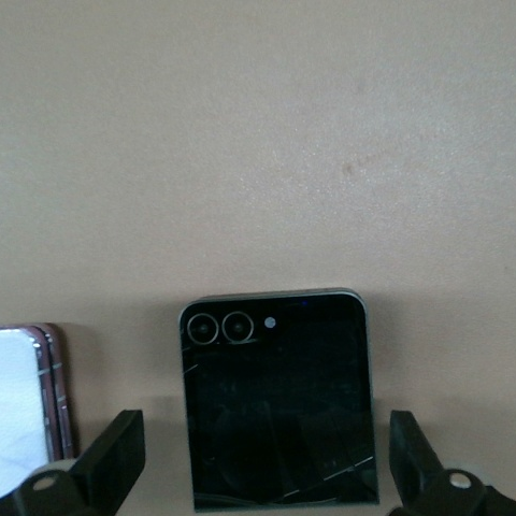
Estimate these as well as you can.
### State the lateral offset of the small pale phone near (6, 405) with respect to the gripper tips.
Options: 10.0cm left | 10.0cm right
10.0cm left

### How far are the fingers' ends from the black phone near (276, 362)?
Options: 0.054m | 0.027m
0.027m

